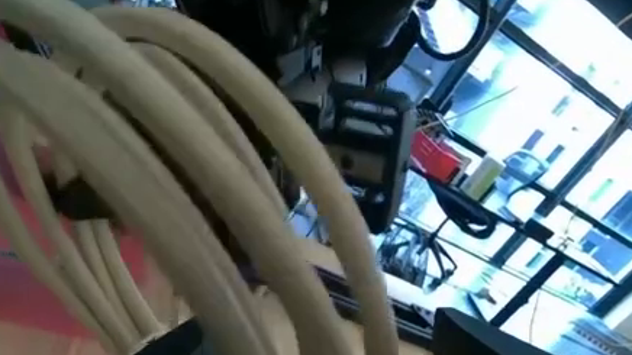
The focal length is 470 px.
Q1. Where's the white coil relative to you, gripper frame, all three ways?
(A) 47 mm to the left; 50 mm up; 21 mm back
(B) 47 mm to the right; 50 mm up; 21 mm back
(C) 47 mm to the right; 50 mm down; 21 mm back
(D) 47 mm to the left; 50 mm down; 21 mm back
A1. A

